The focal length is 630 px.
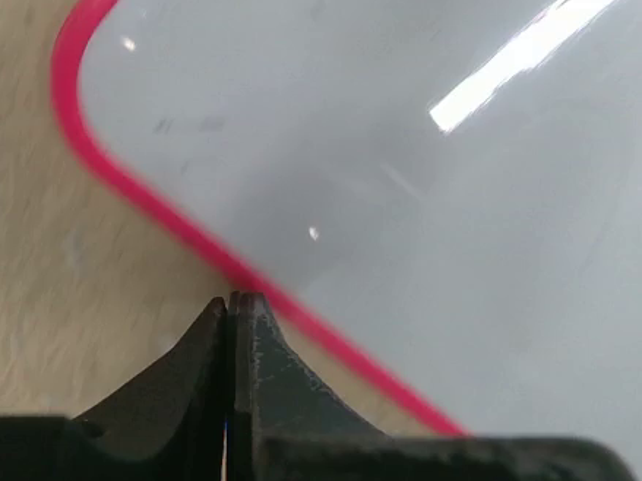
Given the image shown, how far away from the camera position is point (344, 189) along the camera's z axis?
0.15 m

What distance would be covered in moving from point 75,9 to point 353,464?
118 millimetres

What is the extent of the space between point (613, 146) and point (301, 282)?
0.263 feet

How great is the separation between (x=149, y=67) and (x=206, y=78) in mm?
12

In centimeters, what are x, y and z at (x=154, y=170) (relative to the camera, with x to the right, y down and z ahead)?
(-3.8, -1.6, 13.8)

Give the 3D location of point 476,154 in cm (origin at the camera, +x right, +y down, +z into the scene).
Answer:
(3.5, -2.0, 14.7)

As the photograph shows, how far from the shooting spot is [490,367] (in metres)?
0.17

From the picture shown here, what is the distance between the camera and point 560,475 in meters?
0.03

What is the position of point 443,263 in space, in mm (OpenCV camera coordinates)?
(30, 5, 159)

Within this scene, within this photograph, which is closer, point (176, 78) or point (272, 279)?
point (176, 78)

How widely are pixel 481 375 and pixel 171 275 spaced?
8.7 cm

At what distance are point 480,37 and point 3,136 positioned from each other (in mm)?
106

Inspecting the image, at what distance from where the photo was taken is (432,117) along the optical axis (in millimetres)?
142

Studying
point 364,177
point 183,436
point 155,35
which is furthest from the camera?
point 364,177

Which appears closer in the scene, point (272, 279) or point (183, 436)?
point (183, 436)

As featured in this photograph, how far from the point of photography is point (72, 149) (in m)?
0.13

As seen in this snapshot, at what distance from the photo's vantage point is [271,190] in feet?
0.47

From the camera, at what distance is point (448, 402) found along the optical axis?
7.01 inches

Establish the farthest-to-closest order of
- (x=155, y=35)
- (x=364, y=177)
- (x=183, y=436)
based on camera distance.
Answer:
(x=364, y=177), (x=155, y=35), (x=183, y=436)

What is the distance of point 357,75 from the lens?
0.14 metres

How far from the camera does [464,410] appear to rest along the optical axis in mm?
180

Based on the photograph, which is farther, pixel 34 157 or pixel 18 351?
pixel 18 351

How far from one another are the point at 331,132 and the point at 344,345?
57 mm
